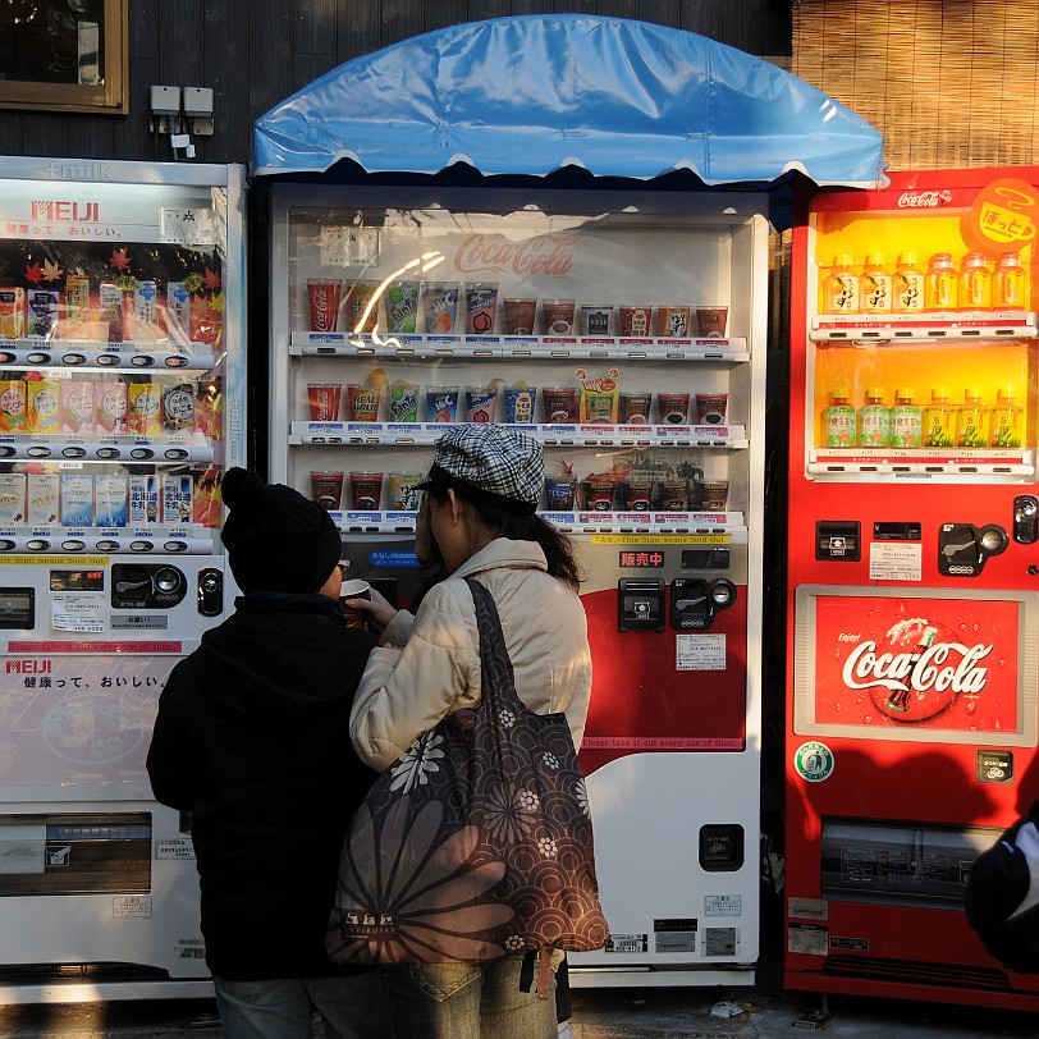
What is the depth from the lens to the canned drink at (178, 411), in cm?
364.3
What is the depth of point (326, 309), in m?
3.670
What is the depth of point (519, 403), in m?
3.762
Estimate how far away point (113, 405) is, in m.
3.629
